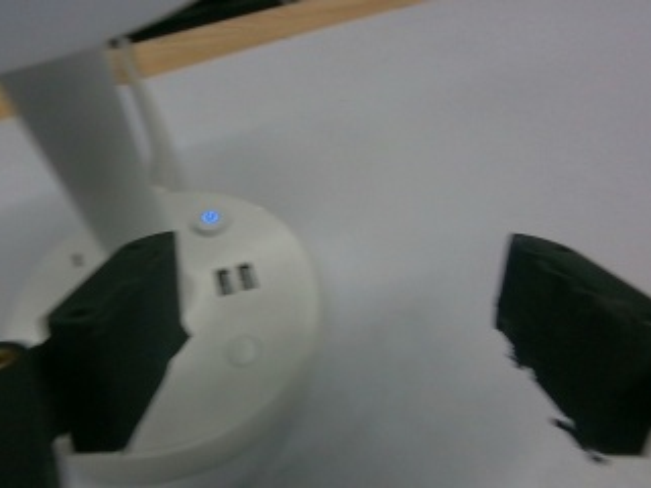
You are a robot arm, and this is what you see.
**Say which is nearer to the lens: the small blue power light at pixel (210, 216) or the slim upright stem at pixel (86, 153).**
the slim upright stem

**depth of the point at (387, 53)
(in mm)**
340 millimeters

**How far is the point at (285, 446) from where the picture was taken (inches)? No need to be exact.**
6 inches

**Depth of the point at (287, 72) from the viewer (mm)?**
321 millimeters

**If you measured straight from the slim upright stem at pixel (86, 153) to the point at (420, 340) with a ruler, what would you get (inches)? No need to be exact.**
6 inches

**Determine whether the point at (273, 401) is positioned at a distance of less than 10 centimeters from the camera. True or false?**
false

